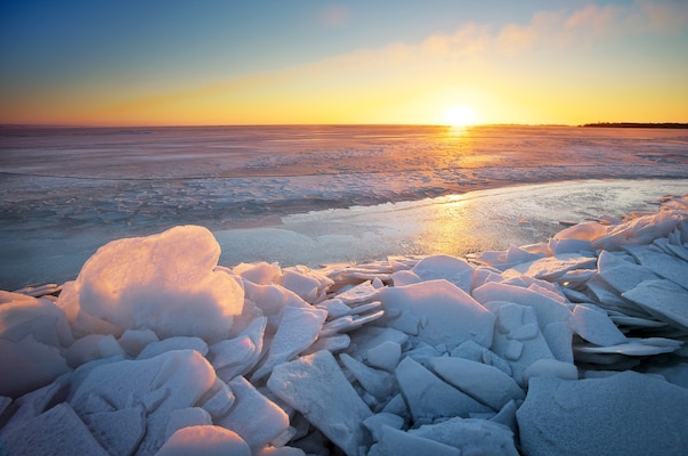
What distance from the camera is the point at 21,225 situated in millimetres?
4578

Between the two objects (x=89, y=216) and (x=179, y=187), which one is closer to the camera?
(x=89, y=216)

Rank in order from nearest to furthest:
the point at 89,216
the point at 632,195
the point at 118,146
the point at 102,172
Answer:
the point at 89,216
the point at 632,195
the point at 102,172
the point at 118,146

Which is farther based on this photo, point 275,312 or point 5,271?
point 5,271

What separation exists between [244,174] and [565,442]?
811 cm

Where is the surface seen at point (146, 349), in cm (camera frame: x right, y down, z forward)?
(-85, 52, 165)

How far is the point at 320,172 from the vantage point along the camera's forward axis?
9.04 metres

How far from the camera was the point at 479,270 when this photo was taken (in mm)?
2603

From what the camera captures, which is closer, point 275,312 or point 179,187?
point 275,312

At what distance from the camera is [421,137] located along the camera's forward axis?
2946 cm

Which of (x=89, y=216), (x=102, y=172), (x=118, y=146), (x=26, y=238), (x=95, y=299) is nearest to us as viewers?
(x=95, y=299)

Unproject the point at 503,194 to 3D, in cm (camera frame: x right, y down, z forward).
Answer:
(287, -61, 676)

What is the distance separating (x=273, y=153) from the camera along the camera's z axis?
46.2 feet

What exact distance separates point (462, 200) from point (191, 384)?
221 inches

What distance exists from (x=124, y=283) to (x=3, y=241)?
332 centimetres

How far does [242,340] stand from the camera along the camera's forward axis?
174 centimetres

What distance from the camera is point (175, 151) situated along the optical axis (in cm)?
1550

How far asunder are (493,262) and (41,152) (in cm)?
1833

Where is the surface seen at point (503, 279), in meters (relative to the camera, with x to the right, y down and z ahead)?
(1.03, 0.34, 2.44)

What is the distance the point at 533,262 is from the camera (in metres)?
2.93

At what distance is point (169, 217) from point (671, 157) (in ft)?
53.2

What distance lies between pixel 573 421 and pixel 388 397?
27.8 inches

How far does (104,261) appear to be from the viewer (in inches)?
71.9
